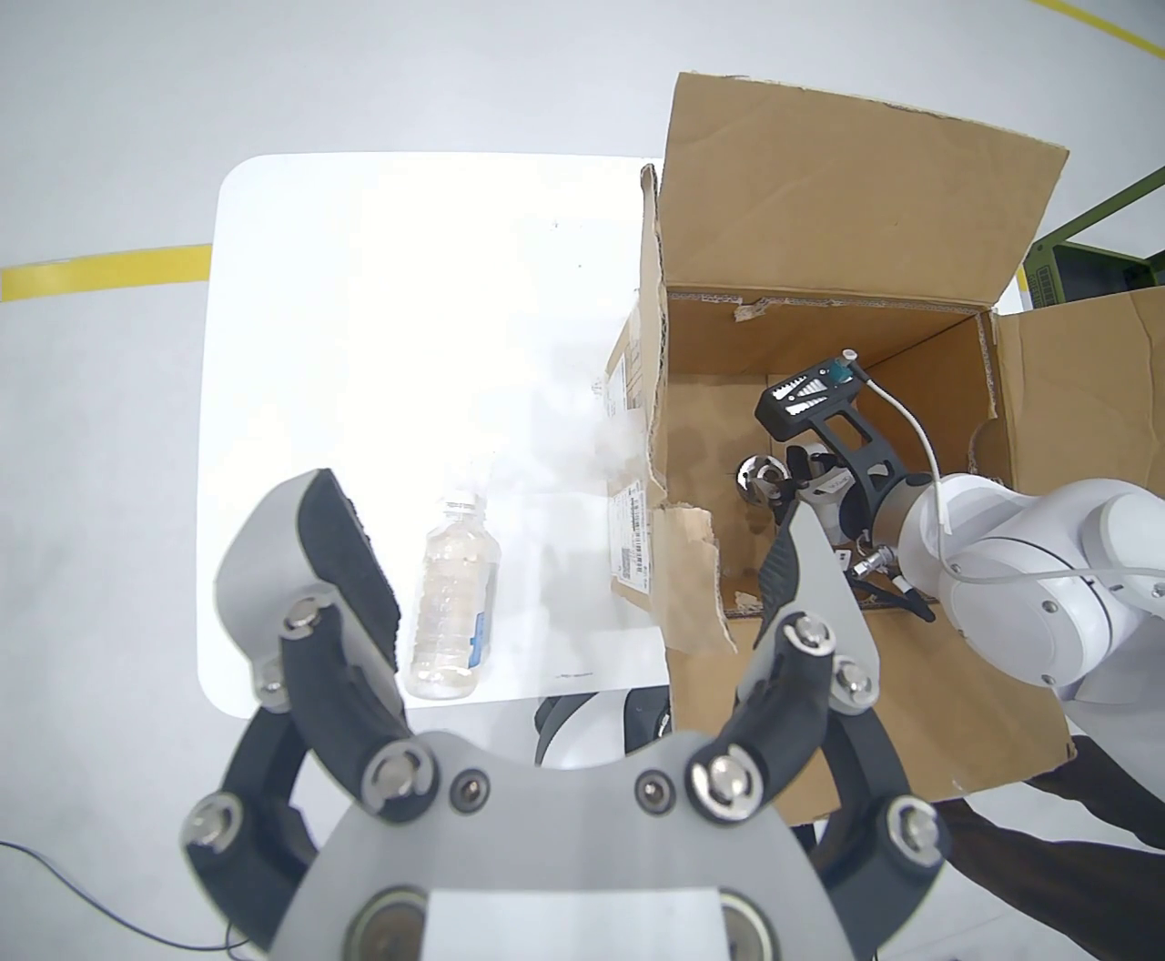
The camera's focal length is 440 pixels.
the bottle longest visible dimension - 18.0 cm
width of the bottle in scene - 6.7 cm
straight-line distance the box at [806, 225] to the bottle at [459, 579] - 38.1 cm
closest to lens, the bottle or the box at [806, 225] - The box
